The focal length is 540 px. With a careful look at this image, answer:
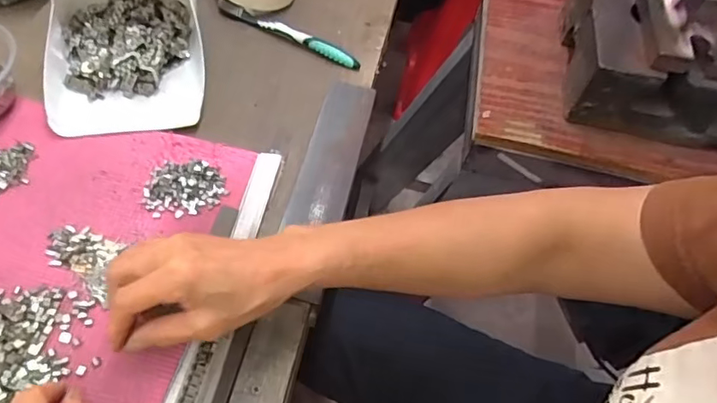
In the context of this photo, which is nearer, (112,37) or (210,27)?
(112,37)

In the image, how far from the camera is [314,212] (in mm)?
470

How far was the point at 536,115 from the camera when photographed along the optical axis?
633mm

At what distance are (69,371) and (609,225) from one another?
0.383 metres

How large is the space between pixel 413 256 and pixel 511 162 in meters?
0.288

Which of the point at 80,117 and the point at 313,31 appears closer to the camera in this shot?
the point at 80,117

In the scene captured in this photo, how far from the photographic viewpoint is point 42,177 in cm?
43.9

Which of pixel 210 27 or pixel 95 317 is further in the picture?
pixel 210 27

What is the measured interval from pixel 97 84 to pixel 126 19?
3.09 inches

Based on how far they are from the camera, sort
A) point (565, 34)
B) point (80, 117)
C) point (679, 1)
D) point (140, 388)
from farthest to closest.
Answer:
point (565, 34) → point (679, 1) → point (80, 117) → point (140, 388)

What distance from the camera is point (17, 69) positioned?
1.706 feet

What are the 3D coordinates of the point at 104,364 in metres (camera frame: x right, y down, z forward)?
(-0.182, 0.116, 0.366)

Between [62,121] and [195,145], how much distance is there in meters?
0.130

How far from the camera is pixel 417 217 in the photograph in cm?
40.6

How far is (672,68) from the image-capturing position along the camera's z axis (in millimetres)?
574

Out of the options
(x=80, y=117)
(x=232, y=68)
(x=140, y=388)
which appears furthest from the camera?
(x=232, y=68)

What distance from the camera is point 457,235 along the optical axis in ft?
1.314

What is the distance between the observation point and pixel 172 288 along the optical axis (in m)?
0.322

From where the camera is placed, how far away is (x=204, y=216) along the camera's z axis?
445 mm

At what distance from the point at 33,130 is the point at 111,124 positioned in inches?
2.82

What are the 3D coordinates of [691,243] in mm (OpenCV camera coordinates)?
(182, 22, 337)

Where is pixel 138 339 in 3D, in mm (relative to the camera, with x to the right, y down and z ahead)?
(-147, 91, 342)

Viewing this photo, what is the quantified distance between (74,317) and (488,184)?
0.487 metres
